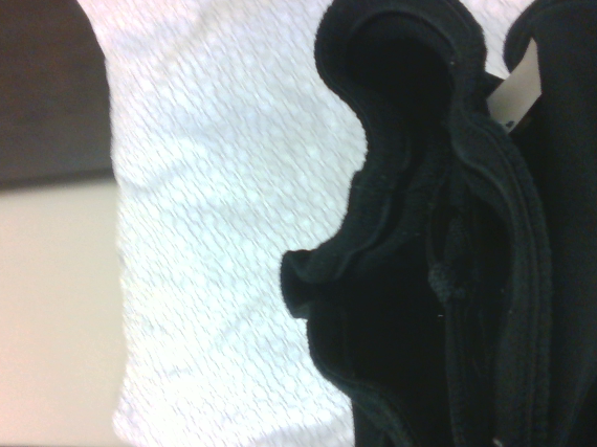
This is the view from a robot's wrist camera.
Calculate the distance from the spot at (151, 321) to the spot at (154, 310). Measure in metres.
0.017 metres
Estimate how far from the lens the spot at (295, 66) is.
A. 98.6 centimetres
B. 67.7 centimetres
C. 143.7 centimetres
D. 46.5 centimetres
B
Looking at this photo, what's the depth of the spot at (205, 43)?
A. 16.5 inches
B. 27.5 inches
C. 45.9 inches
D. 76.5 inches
B
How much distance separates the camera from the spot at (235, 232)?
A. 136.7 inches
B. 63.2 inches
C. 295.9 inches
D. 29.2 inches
D
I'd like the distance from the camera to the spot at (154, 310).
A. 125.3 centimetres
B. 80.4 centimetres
B
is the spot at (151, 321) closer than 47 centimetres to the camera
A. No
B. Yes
A
